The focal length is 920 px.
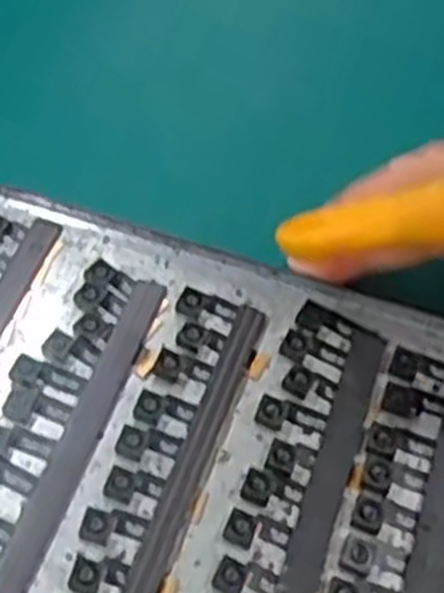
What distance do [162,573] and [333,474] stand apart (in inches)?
2.22

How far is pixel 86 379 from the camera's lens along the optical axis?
28.8 centimetres

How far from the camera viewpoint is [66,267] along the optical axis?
12.18 inches

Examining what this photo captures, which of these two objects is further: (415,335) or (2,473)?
(415,335)

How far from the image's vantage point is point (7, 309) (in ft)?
0.985

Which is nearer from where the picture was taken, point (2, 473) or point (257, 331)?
point (2, 473)

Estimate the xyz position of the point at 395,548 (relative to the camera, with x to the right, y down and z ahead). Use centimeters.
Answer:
(4.6, 6.8, 26.6)

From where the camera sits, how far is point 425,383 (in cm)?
29.2

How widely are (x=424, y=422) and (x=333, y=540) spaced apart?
0.150 feet

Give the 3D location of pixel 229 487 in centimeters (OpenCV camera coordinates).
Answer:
(0.2, 5.4, 27.3)

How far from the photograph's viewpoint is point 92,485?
271mm

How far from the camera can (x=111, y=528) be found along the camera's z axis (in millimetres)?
265

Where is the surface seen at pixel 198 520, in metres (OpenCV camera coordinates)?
(-0.007, 0.062, 0.268)

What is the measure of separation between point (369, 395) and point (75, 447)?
0.296 ft

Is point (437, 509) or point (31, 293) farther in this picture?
point (31, 293)

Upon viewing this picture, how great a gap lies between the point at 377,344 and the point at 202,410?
0.194 ft

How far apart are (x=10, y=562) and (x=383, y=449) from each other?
4.32 inches

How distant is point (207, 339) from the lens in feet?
0.971

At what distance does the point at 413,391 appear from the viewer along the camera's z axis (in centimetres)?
29.0

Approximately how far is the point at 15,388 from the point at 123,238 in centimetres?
6.4

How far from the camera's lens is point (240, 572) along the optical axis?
0.257 m
